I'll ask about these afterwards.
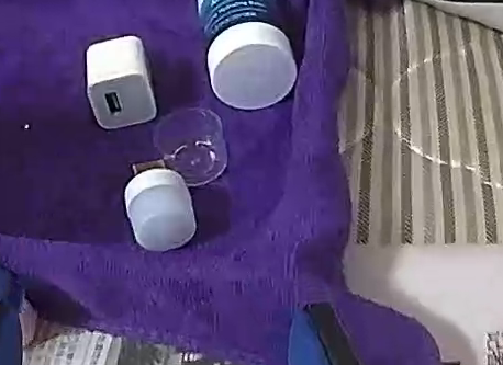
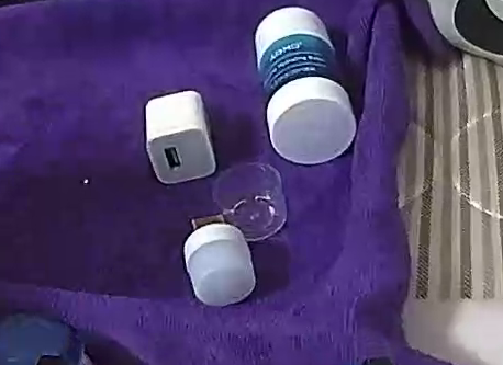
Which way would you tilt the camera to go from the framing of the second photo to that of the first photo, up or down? down
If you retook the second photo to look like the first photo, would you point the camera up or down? down
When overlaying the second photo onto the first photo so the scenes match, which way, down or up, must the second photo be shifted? up
